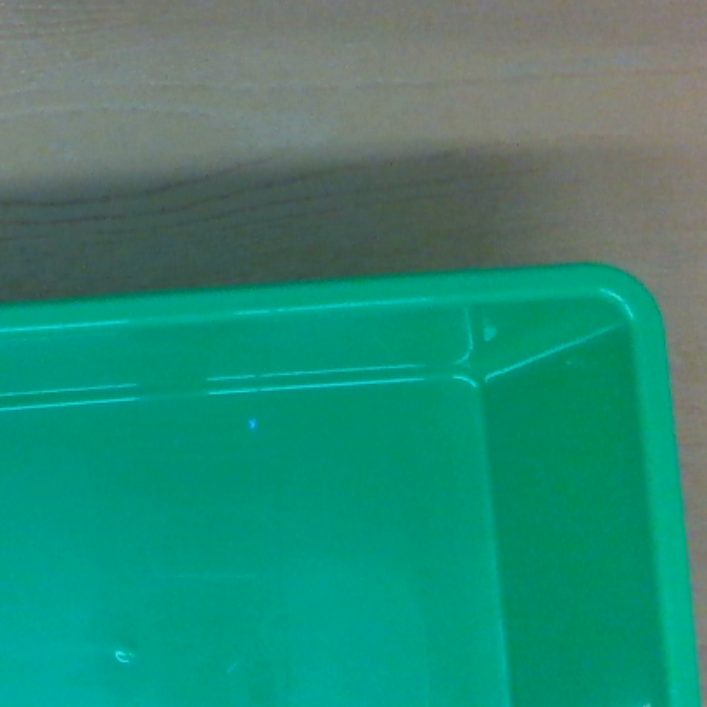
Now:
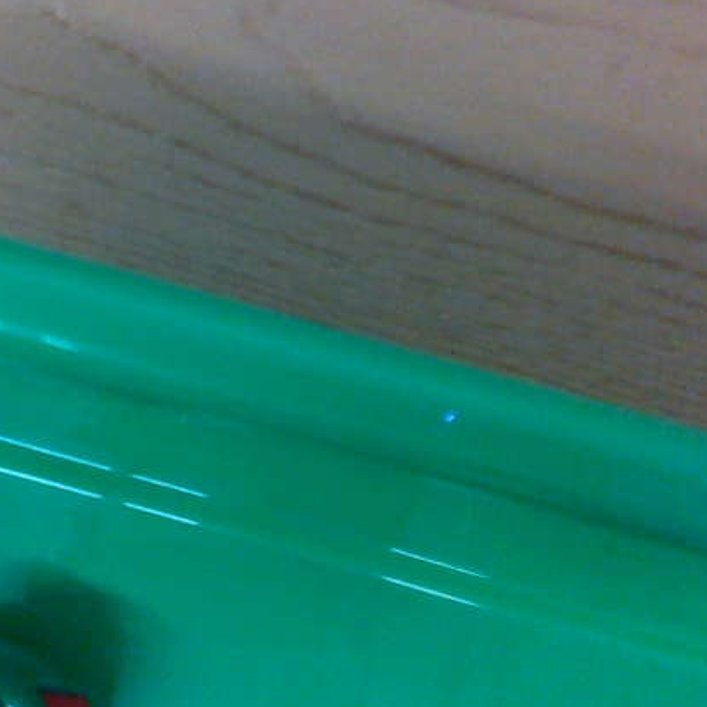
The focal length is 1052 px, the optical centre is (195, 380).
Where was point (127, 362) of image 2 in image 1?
out of view
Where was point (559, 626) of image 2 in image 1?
[105, 399]
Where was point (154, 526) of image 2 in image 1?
out of view
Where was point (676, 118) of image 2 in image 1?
[79, 146]
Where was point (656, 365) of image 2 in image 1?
[110, 265]
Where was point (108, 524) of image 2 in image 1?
out of view
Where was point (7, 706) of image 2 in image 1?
out of view
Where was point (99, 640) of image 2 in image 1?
out of view
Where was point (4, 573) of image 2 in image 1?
out of view
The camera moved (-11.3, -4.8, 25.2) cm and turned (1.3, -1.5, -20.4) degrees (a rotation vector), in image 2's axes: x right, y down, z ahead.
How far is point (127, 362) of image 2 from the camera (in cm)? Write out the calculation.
Match in image 1: out of view, so can't triangulate
Estimated depth: about 11.5 cm
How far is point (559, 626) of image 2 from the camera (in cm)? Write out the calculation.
Match in image 1: (105, 399)
Lens distortion: small
With the camera's turn undone = (105, 399) rotated by (-1.3, 1.5, 20.4) degrees = (127, 395)
Shift in x = 127 - 559 = -432 px
Pixels from centre = 127 - 195 = -68 px
Depth = (focal length * move right - pixels from centre * move ahead) / shift = (1052 * (-11.3) - (-68) * 25.2) / (-432) = (-11887.6 - (-1713.6)) / (-432) = -10174 / (-432) = 23.6 cm
